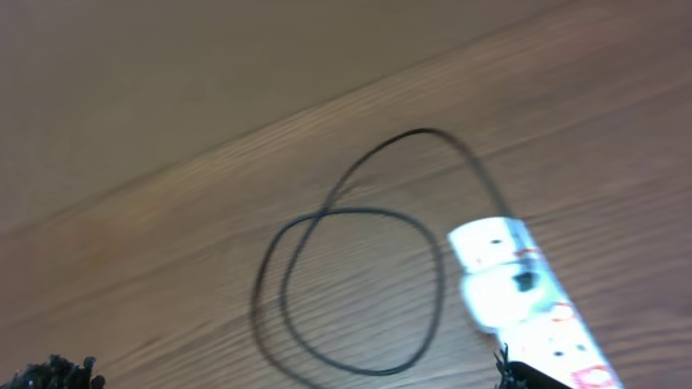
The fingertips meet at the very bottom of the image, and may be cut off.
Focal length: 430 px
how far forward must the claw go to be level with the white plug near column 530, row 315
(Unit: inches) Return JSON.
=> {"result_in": 8.2}
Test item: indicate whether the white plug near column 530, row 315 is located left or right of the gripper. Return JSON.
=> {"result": "right"}
